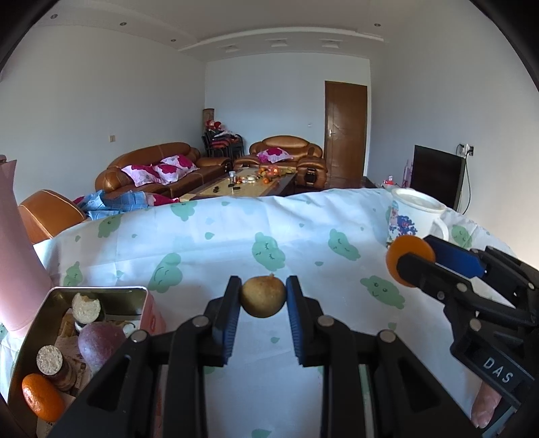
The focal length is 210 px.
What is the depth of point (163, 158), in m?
2.63
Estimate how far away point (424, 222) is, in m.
0.23
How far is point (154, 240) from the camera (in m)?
0.27
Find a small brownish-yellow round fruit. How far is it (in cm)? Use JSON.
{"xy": [262, 295], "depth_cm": 10.3}
